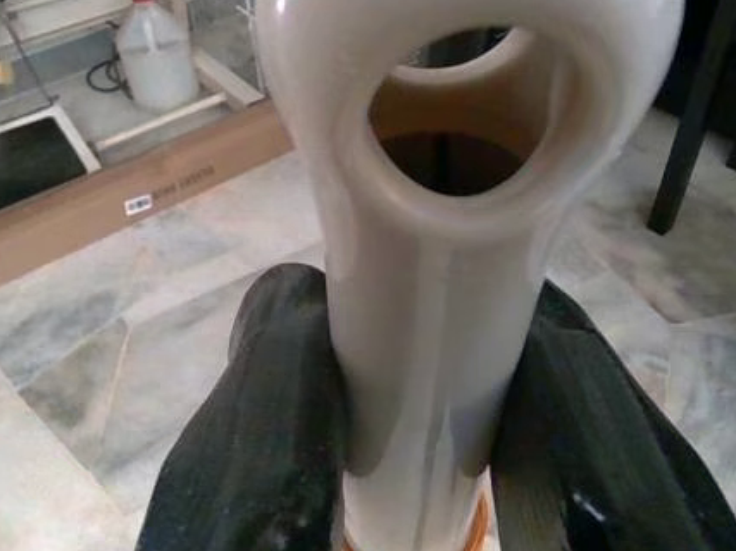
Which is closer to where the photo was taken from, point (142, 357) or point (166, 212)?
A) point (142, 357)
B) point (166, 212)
A) point (142, 357)
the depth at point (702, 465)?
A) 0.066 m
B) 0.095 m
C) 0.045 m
A) 0.066 m
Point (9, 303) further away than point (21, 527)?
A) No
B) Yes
B) Yes
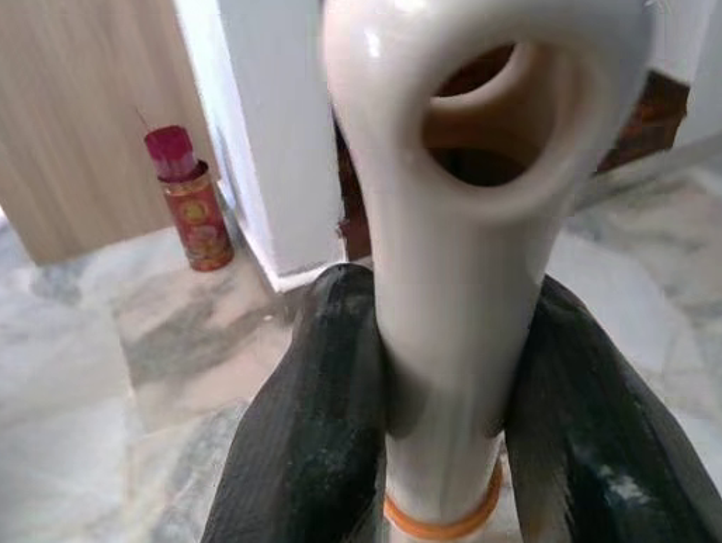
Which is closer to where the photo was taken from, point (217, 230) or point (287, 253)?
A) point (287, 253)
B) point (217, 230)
A) point (287, 253)
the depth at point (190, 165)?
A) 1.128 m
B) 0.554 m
A) 1.128 m
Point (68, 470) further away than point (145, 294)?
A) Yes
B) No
B) No
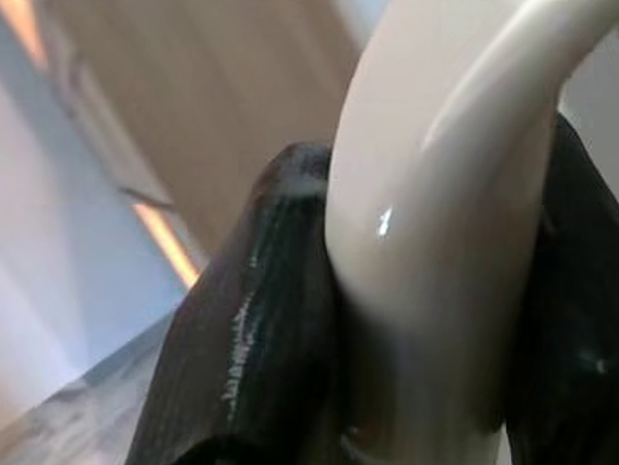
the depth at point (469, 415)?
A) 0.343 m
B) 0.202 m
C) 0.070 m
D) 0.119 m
C) 0.070 m
